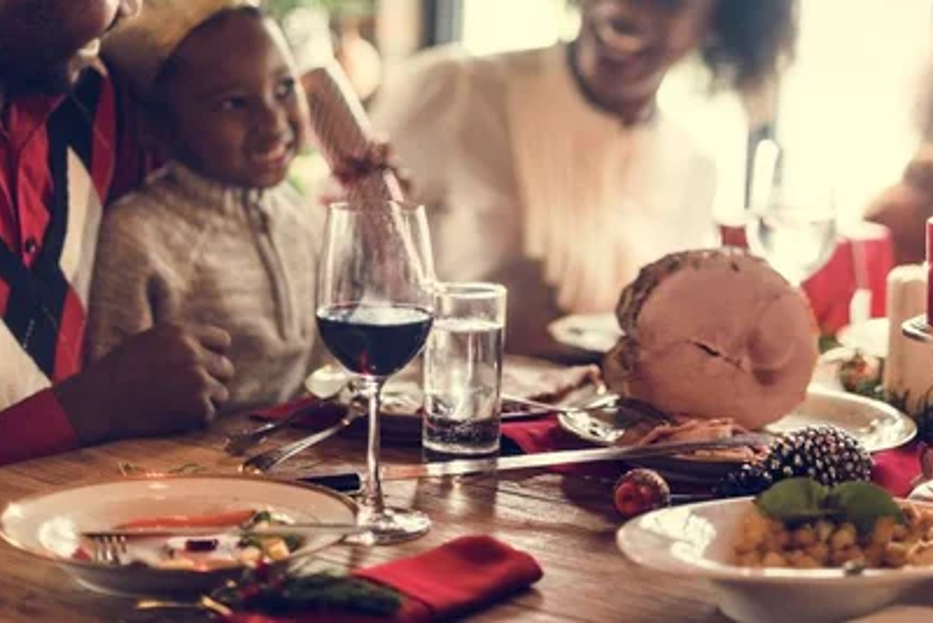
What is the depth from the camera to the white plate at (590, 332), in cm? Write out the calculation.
Edges: (550, 335), (623, 332)
Real size parallel to the image plane ≈ 8.6 cm
Size in the image = √((623 - 550)² + (335 - 332)²) = 73 px
Focal length ≈ 1980 px
Depth = focal length · real size / size in the image = 1980 · 8.6 / 73 = 233.3 cm
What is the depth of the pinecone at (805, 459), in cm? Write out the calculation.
Edges: (717, 487), (873, 468)
Real size parallel to the image plane ≈ 12.0 cm
Size in the image = √((873 - 717)² + (487 - 468)²) = 157 px
Depth = focal length · real size / size in the image = 1980 · 12.0 / 157 = 151.3 cm
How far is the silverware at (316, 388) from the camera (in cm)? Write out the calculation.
Edges: (222, 446), (351, 383)
Real size parallel to the image plane ≈ 13.0 cm
Size in the image = √((351 - 222)² + (446 - 383)²) = 144 px
Depth = focal length · real size / size in the image = 1980 · 13.0 / 144 = 178.8 cm
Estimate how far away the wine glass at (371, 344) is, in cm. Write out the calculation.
Edges: (375, 202), (375, 543)
Real size parallel to the image plane ≈ 24.6 cm
Size in the image = 543 - 202 = 341 px
Depth = focal length · real size / size in the image = 1980 · 24.6 / 341 = 142.8 cm
